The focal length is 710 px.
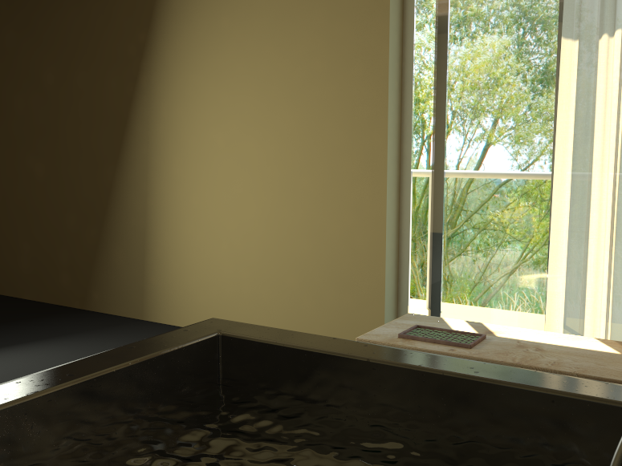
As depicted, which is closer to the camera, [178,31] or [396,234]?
[396,234]

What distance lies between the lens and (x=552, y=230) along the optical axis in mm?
3264

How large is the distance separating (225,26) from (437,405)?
10.9 ft

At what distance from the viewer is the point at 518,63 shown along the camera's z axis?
347cm

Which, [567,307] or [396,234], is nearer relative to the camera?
[567,307]

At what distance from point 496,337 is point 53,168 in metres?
3.52

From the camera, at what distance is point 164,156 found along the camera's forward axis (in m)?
4.50

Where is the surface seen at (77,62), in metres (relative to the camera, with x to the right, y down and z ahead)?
(-1.59, -1.17, 4.82)

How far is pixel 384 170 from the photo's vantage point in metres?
3.71

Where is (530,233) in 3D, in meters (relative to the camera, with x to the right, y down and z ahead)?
(1.07, 0.00, 3.52)

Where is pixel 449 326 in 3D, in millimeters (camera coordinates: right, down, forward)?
(576, 392, 2988)

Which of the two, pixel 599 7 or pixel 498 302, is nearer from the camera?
pixel 599 7

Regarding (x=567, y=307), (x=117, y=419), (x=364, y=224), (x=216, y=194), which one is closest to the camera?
(x=117, y=419)

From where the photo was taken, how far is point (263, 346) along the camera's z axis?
1.45 m

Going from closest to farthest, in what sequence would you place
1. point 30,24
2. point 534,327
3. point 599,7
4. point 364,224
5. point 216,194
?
point 599,7 → point 534,327 → point 364,224 → point 216,194 → point 30,24

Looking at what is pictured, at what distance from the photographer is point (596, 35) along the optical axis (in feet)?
10.1

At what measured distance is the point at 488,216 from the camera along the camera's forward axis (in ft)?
11.9

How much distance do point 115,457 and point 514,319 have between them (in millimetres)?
2796

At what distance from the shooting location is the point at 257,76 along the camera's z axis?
4.07 metres

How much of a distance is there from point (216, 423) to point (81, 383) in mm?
258

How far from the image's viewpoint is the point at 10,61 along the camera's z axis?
5195 mm

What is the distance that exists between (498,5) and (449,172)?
847mm

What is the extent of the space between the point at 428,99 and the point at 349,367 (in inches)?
103
